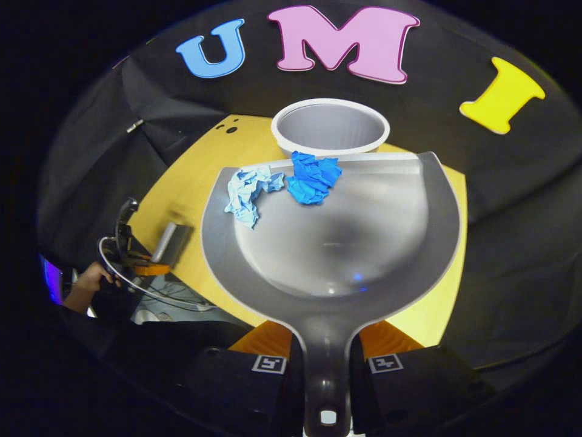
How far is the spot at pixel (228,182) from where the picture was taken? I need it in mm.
172
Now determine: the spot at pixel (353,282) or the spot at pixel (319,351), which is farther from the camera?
spot at pixel (353,282)
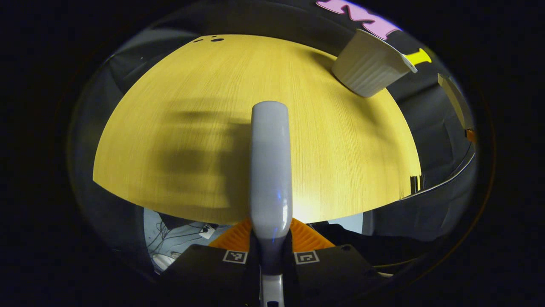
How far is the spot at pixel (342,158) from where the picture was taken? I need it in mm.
207
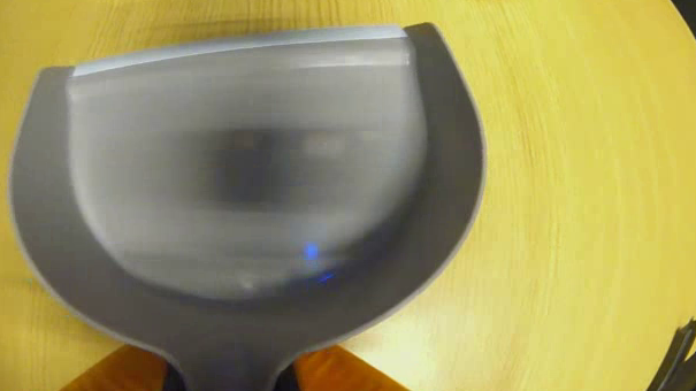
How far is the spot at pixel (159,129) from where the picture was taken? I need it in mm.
150
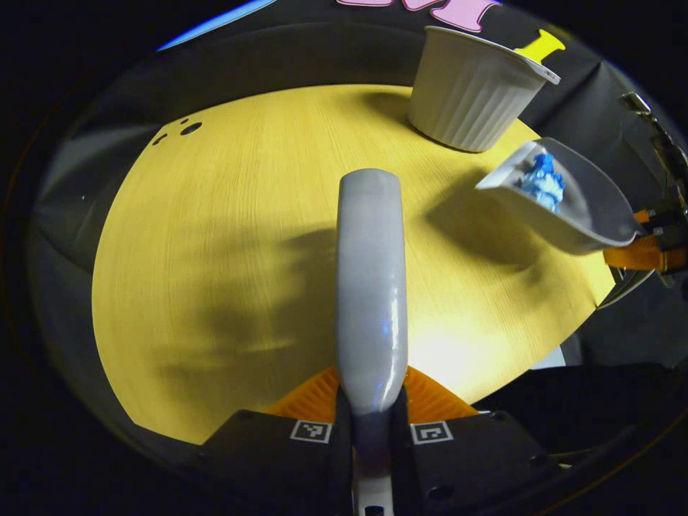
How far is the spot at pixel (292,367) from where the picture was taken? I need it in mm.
160
